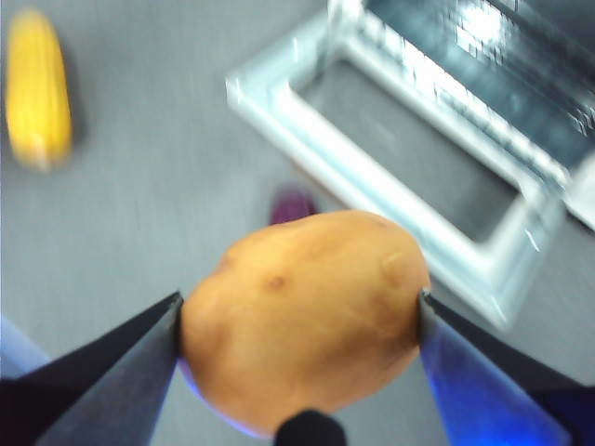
Input: Please compute the straight-line distance between the point at (311, 337) and the point at (270, 106). Use mm.
Output: 291 millimetres
Input: In this picture, how far from the camera is the point at (348, 335), in mm?
Output: 107 millimetres
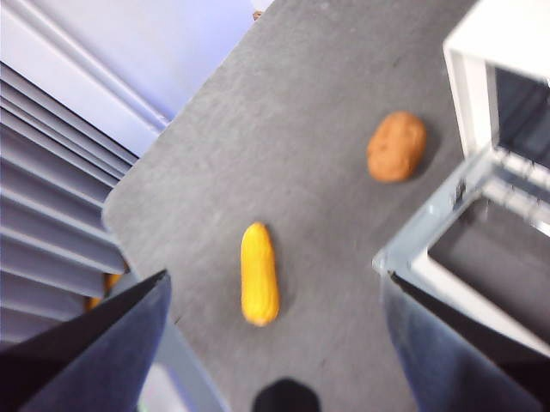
Input: Please compute the straight-line distance between the point at (149, 227) and the point at (304, 233). Use mm.
Output: 286 millimetres
Input: In this picture, how far from the camera is the point at (307, 243), in mm?
Output: 504 millimetres
